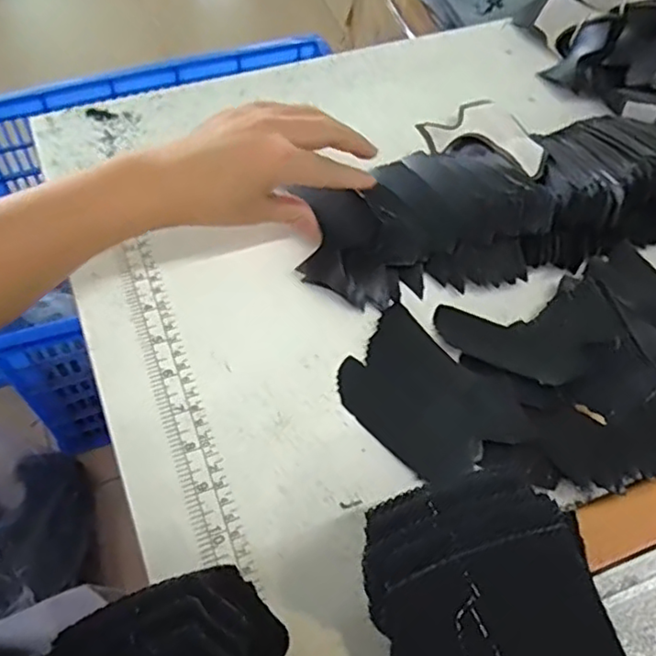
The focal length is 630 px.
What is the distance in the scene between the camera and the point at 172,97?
500 millimetres

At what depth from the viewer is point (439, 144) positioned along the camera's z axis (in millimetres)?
496

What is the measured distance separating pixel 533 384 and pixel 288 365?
0.15 metres

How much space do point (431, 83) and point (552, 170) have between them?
5.84 inches

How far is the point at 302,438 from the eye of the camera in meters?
0.37

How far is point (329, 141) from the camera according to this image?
39.1 cm

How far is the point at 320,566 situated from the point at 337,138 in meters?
0.25

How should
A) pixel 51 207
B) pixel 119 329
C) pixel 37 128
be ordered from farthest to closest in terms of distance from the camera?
pixel 37 128, pixel 119 329, pixel 51 207

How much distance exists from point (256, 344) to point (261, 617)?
0.568 ft

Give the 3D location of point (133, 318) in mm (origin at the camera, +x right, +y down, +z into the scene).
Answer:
(-125, -6, 398)

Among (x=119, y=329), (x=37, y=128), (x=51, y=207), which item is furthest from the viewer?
(x=37, y=128)

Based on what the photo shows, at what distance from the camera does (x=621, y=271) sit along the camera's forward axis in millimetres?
428

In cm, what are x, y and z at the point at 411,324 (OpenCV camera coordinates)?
(5.3, -0.2, 40.6)

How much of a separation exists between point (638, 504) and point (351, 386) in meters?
0.17

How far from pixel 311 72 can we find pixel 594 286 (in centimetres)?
27.9

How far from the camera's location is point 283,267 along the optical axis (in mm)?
431

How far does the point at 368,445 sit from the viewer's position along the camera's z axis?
1.216ft

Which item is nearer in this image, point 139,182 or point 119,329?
point 139,182

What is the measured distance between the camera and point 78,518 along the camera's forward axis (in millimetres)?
966

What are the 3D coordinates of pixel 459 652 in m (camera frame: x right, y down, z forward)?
(0.052, 0.129, 0.247)

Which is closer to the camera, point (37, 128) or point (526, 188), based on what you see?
point (526, 188)

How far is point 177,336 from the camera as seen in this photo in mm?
398

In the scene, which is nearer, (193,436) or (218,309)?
(193,436)
